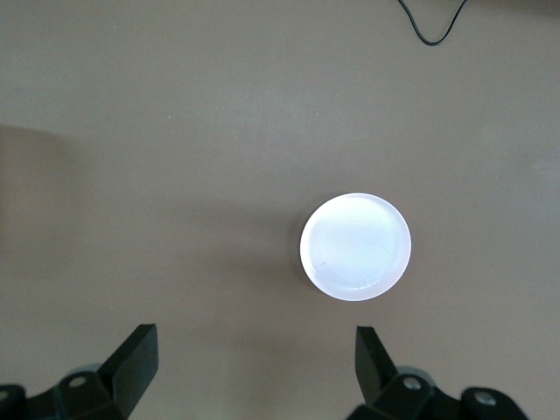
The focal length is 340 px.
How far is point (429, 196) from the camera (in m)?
0.570
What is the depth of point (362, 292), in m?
0.582
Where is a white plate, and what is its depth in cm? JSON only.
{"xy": [354, 247], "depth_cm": 57.7}
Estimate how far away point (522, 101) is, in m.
0.547
